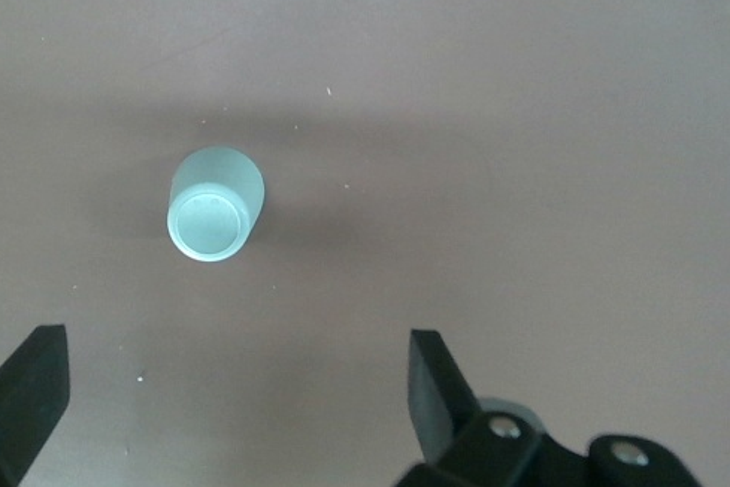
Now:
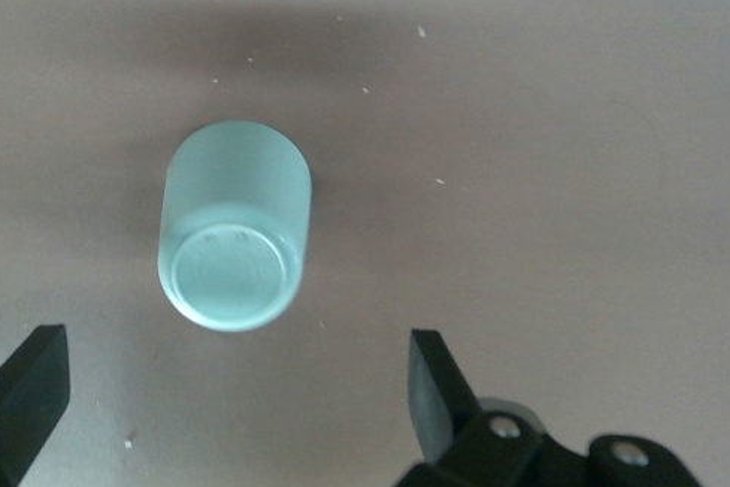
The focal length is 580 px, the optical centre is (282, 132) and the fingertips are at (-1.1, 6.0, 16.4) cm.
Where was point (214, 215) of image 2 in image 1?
[201, 188]
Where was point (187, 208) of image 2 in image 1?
[185, 186]
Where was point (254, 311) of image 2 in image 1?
[222, 248]
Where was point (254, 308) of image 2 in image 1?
[222, 246]
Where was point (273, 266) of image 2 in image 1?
[234, 221]
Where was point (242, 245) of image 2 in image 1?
[216, 206]
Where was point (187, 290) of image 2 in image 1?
[183, 234]
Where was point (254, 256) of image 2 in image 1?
[223, 214]
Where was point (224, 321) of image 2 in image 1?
[205, 254]
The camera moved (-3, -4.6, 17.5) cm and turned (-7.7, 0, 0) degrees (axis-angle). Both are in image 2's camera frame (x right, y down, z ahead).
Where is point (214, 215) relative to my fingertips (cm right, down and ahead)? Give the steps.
Match in image 1: (201, 188)
Lens distortion: small
Corrected for the turn = (201, 188) rotated by (7.7, 0, 0) degrees = (201, 110)
Disparity in y = 110 - 215 = -105 px
Pixels from centre = 110 - 132 = -22 px
Depth = (focal length · move down - pixels from centre · move ahead) / disparity = (580 · (-4.6) - (-22) · 17.5) / (-105) = (-2668 - (-385)) / (-105) = -2283 / (-105) = 21.7 cm
Right of the camera = (x - centre x) · depth / focal length = (214 - 282) · 21.7 / 580 = -2.5 cm
Down from the camera = (y - centre y) · depth / focal length = (215 - 132) · 21.7 / 580 = 3.1 cm
From the fingertips = (right, down, depth) - fingertips = (-2.5, 3.1, 21.7) - (-1.1, 6.0, 16.4) = (-1.4, -2.9, 5.3) cm
Would closing now pinch that exact spot? no
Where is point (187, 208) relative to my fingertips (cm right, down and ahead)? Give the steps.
Match in image 1: (185, 186)
Lens distortion: small
Corrected for the turn = (185, 186) rotated by (7.7, 0, 0) degrees = (185, 108)
Disparity in y = 108 - 208 = -100 px
Pixels from centre = 108 - 132 = -24 px
Depth = (focal length · move down - pixels from centre · move ahead) / disparity = (580 · (-4.6) - (-24) · 17.5) / (-100) = (-2668 - (-420)) / (-100) = -2248 / (-100) = 22.5 cm
Right of the camera = (x - centre x) · depth / focal length = (187 - 282) · 22.5 / 580 = -3.7 cm
Down from the camera = (y - centre y) · depth / focal length = (208 - 132) · 22.5 / 580 = 2.9 cm
From the fingertips = (right, down, depth) - fingertips = (-3.7, 2.9, 22.5) - (-1.1, 6.0, 16.4) = (-2.6, -3.1, 6.1) cm
Would closing now pinch that exact spot? no
